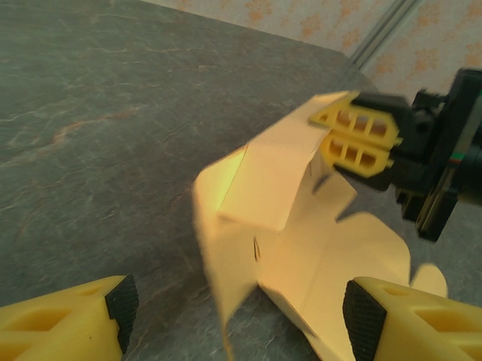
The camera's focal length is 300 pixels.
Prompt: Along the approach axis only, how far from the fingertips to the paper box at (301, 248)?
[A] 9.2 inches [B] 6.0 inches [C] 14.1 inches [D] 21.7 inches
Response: [B]

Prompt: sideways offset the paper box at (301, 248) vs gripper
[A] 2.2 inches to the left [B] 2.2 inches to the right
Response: [B]

